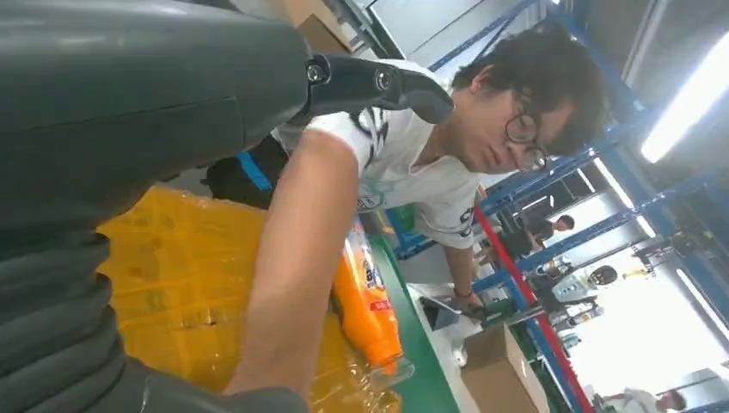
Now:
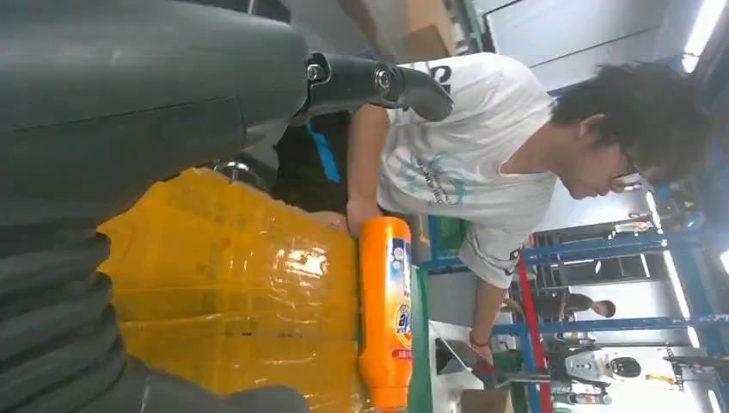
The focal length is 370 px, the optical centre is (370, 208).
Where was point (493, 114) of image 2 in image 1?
hidden
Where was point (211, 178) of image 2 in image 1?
hidden
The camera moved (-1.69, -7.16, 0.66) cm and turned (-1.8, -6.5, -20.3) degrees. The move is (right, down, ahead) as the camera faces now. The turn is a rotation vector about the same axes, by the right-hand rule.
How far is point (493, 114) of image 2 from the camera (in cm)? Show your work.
Match in image 1: hidden, so can't triangulate
Depth ≈ 73.2 cm
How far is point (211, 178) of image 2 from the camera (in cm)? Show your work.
Match in image 1: hidden, so can't triangulate
Depth ≈ 33.7 cm
